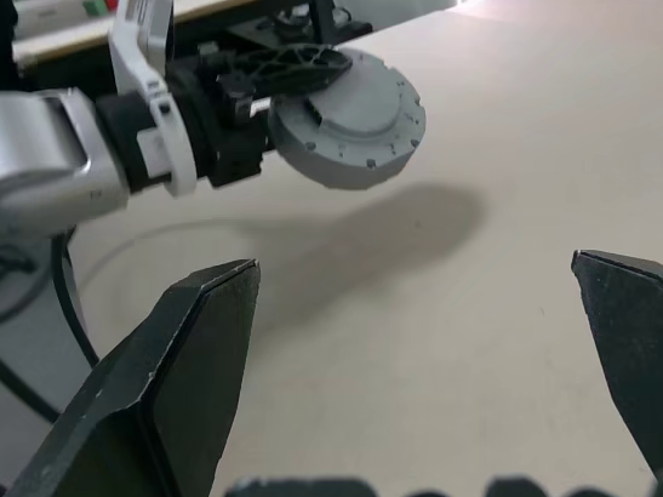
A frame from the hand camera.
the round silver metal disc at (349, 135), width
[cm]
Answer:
Around 6.0 cm
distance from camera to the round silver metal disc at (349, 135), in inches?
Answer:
Around 10.0 in
